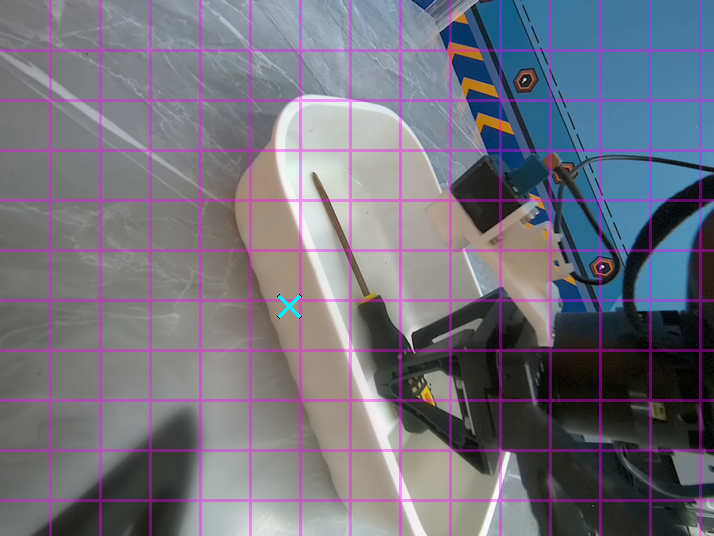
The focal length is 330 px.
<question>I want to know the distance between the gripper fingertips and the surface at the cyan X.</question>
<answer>8.7 cm.</answer>
